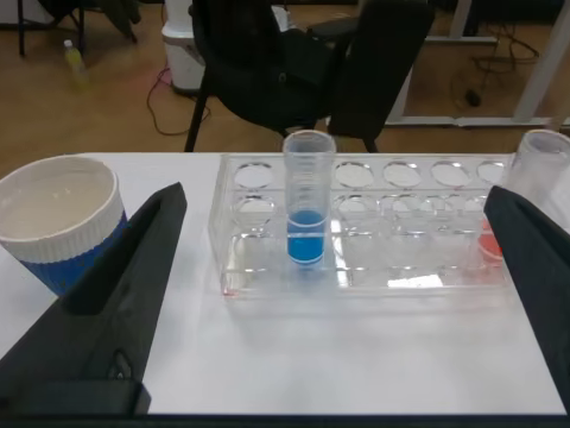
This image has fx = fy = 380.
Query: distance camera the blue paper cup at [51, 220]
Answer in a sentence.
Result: It's roughly 0.25 metres from the lens.
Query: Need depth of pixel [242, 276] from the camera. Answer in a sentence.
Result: Pixel [242, 276] sits about 0.30 metres away.
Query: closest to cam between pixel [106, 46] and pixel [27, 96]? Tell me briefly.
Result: Looks like pixel [27, 96].
